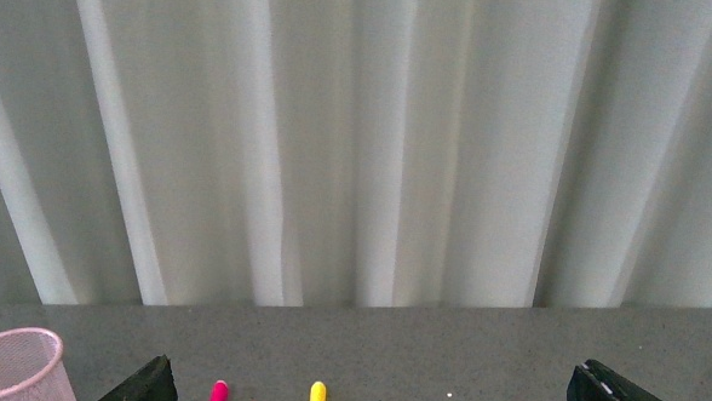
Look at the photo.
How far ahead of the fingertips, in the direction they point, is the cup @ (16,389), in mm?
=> 192 mm.
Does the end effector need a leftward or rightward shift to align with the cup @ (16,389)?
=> Left.
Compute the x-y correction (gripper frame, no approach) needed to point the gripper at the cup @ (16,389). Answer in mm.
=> Left: 244 mm; down: 195 mm.
